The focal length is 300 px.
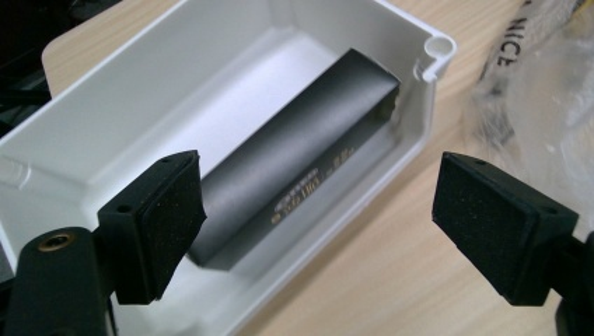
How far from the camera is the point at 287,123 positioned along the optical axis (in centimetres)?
21.0

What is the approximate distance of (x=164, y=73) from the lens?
0.890ft

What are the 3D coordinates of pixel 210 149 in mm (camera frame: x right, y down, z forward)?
(-79, -17, 281)

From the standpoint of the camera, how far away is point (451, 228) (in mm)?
94

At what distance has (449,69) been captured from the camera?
0.898 feet

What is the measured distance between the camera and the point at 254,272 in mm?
232

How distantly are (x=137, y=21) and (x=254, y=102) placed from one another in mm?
206

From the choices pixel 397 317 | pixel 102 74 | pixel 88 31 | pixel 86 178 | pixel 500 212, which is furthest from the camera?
pixel 88 31

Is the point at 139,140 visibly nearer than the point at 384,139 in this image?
No

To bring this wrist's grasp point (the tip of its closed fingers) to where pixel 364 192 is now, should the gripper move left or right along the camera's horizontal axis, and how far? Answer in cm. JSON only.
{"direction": "right", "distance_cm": 4.2}

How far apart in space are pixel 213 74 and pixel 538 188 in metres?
0.297

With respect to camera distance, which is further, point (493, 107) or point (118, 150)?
point (118, 150)

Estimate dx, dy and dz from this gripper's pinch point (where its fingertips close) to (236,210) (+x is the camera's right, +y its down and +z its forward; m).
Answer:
(-0.049, 0.021, 0.081)

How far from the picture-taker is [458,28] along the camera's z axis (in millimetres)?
289

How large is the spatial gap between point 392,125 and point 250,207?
14.2 centimetres

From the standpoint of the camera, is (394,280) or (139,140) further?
(139,140)

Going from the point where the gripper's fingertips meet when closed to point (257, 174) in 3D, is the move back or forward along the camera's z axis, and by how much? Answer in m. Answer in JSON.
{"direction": "forward", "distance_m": 0.087}

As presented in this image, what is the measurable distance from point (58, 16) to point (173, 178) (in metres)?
1.442

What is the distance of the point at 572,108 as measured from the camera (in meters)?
0.241

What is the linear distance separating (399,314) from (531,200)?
0.166 meters

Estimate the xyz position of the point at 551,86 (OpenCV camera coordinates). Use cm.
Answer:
(20.8, -6.6, 24.5)

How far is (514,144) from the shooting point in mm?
237

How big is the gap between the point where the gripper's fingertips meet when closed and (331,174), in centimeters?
13.1

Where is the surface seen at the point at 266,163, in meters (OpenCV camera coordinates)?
(-0.019, -0.003, 0.202)

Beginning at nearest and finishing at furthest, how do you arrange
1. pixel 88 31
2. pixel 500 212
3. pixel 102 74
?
pixel 500 212
pixel 102 74
pixel 88 31

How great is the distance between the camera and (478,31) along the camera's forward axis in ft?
0.934

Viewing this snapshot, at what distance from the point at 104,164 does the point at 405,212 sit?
274 millimetres
